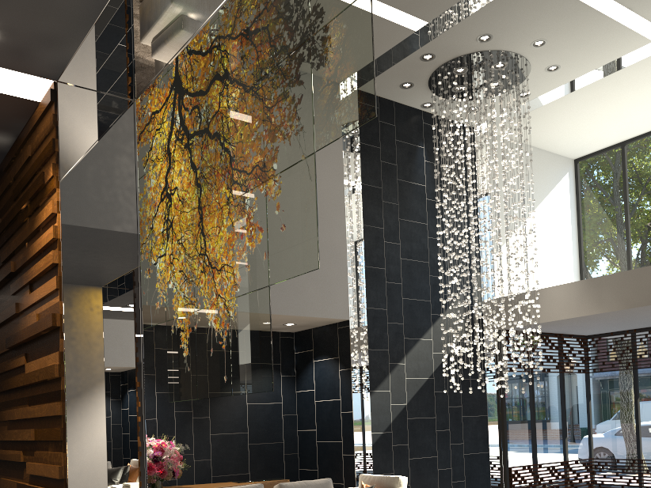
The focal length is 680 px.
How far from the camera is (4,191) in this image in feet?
10.9

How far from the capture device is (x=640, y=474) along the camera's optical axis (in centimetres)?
1070

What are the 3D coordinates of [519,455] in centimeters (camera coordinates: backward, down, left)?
(-1040, 328, -308)

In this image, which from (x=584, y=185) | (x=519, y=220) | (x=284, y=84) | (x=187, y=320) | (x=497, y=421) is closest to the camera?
(x=284, y=84)

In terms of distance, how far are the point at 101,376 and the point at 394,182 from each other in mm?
7759

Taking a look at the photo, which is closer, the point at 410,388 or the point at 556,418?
the point at 410,388

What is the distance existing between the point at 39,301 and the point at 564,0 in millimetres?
7180

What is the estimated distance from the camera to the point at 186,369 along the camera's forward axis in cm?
441

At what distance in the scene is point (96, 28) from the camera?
2429 millimetres

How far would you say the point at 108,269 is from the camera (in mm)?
2667

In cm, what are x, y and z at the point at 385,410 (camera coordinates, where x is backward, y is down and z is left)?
(-895, 221, -81)

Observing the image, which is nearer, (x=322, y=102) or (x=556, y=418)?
(x=322, y=102)

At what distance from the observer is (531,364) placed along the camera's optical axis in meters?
8.32

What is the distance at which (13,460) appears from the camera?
2.93 meters

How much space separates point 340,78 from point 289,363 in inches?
269

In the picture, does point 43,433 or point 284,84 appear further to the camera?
point 284,84

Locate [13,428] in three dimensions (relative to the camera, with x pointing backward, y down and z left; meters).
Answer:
(-3.02, 0.83, 1.44)

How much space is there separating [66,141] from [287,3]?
161cm

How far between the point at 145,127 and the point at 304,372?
5.14 m

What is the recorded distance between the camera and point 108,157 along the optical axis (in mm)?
2787

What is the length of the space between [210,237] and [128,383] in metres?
1.80

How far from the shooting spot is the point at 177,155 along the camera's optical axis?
481 cm

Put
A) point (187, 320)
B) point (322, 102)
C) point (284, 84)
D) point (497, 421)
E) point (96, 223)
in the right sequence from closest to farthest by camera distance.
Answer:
point (96, 223) < point (322, 102) < point (284, 84) < point (187, 320) < point (497, 421)
